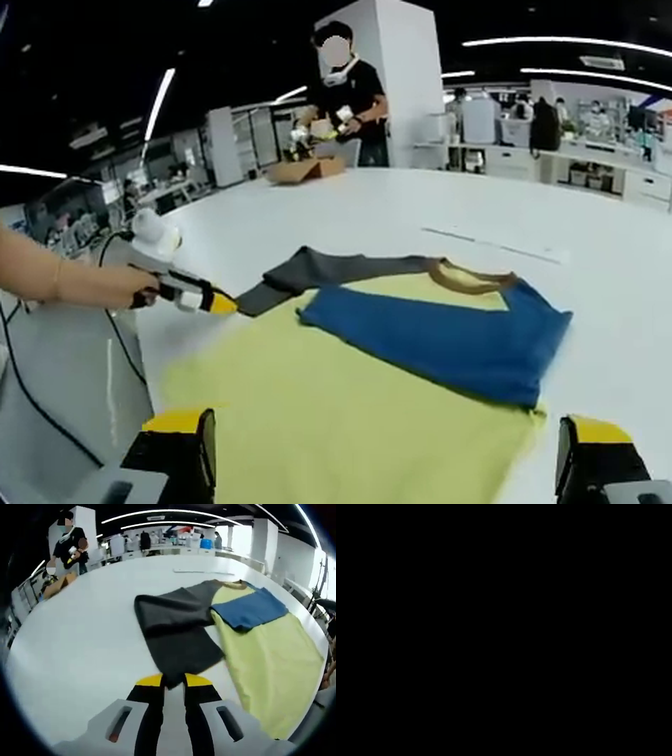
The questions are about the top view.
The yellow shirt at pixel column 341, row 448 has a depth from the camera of 203 millimetres.
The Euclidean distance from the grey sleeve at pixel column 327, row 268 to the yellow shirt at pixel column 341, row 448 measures 329 millimetres.
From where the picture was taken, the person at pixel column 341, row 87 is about 1515 millimetres away.
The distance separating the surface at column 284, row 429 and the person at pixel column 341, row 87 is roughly 1678 millimetres.
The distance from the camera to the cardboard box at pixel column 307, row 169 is 1376 millimetres.
